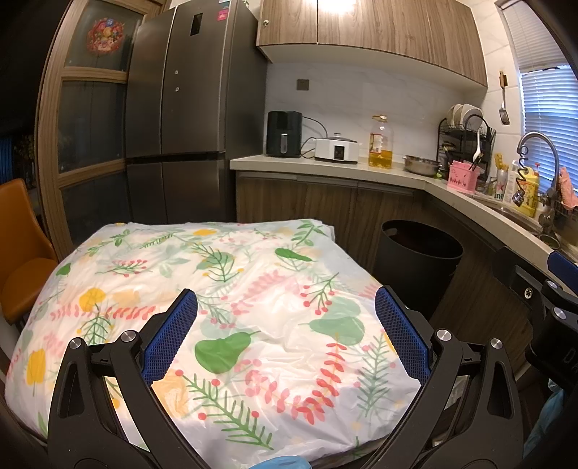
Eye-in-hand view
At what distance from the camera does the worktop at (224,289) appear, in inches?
14.6 inches
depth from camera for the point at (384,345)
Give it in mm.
274 millimetres
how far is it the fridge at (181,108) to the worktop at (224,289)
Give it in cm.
97.5 centimetres
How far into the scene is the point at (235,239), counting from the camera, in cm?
56.1 centimetres
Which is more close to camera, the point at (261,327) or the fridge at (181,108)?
the point at (261,327)
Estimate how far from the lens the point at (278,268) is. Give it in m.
0.440 metres
